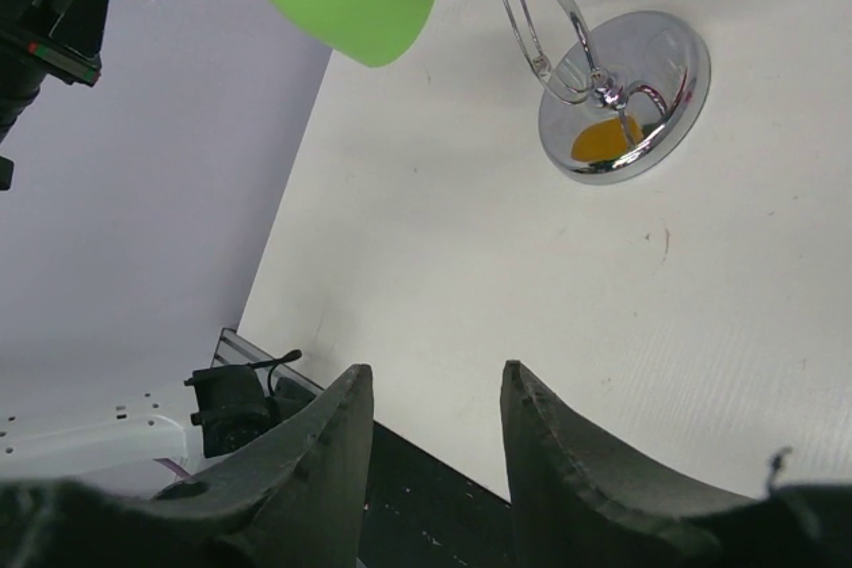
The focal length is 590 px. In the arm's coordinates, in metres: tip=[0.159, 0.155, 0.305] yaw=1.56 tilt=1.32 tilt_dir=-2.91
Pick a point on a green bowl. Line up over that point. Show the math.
Green bowl: at (348, 12)
Where the gripper would land: (780, 448)
Gap right in the picture ≈ -0.114 m
Gap up in the picture ≈ 0.232 m
Picture right, in the arm's axes = (cos(yaw), sin(yaw)) = (cos(1.56), sin(1.56)) = (0.011, 1.000)
Picture up, in the arm's axes = (-sin(yaw), cos(yaw)) = (-1.000, 0.011)
Move = gap right × picture right + gap up × picture up = -0.114 × (0.011, 1.000) + 0.232 × (-1.000, 0.011) = (-0.233, -0.111) m
New position = tip + move = (0.159, 0.155) + (-0.233, -0.111) = (-0.074, 0.044) m
Distance to move = √((-0.233)² + (-0.111)²) = 0.258 m
Lined up before moving (within 0.02 m)? 0.258 ≥ 0.02, so no
